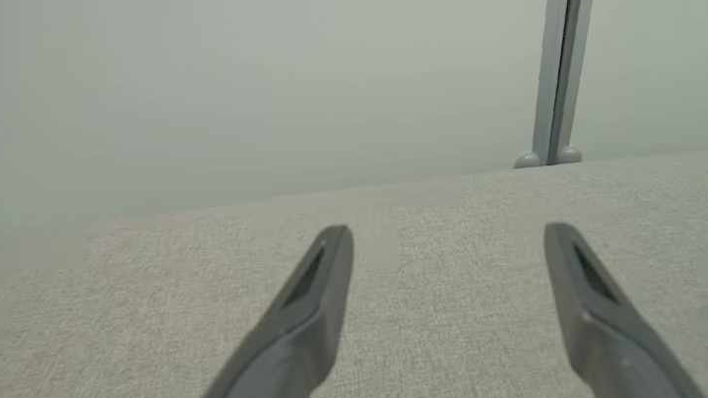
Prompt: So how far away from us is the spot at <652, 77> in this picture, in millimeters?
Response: 659 mm

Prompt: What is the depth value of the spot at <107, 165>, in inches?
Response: 27.3 in

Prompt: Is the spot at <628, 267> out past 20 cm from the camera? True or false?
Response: true

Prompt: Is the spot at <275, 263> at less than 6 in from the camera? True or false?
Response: false

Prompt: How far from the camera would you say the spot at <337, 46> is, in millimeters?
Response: 624 mm

